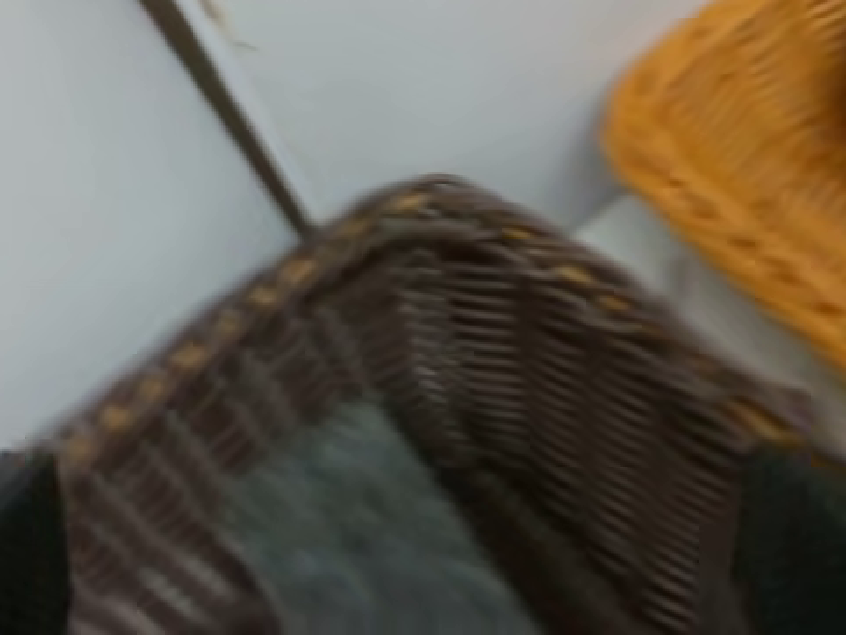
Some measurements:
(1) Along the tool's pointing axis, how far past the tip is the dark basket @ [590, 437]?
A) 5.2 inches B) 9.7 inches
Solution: A) 5.2 inches
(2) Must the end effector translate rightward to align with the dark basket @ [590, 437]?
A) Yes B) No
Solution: A) Yes
